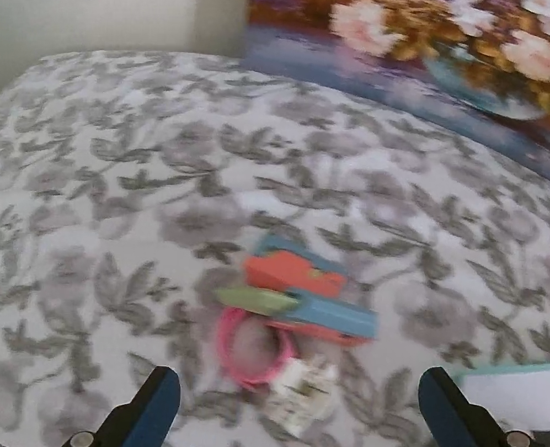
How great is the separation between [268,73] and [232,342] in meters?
0.356

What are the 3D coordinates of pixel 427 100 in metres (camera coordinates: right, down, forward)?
(0.185, -0.161, 0.375)

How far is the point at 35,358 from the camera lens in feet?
0.692

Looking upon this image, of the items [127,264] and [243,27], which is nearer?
[127,264]

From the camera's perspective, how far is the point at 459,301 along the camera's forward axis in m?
0.249

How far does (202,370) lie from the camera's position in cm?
21.6

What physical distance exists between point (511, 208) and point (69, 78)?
2.186 feet

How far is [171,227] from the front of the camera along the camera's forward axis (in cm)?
28.3

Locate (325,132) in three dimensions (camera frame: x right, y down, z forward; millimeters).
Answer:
(54, -101, 361)

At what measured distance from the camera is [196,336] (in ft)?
0.755

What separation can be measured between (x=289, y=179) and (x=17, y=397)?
0.313m

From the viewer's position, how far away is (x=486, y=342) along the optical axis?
0.228 metres

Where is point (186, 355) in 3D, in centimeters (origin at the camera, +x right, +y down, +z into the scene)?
(-6.4, 9.1, 22.2)

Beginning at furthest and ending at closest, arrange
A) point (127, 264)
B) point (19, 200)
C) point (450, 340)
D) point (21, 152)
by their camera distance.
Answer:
point (21, 152) → point (19, 200) → point (127, 264) → point (450, 340)

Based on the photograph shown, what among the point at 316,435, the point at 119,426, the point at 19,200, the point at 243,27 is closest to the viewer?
the point at 119,426

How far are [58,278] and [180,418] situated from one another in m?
0.164

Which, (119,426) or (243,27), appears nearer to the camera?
(119,426)

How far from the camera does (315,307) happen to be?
188 mm

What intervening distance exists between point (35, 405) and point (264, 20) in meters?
0.477

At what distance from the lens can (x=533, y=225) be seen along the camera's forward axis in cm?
30.1

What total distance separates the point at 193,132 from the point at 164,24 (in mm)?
300

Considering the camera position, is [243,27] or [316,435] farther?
[243,27]

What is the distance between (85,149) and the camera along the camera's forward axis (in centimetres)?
34.9
